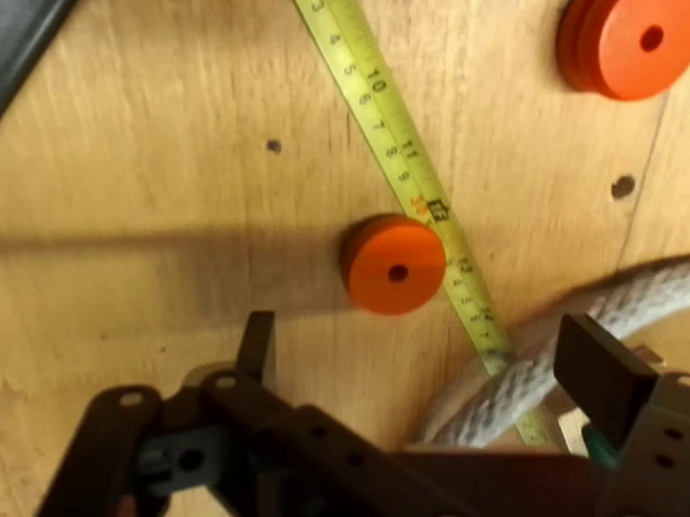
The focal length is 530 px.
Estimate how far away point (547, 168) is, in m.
0.18
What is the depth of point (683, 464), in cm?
8.4
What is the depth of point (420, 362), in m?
0.21
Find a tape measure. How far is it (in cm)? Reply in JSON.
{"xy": [356, 81], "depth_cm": 15.7}
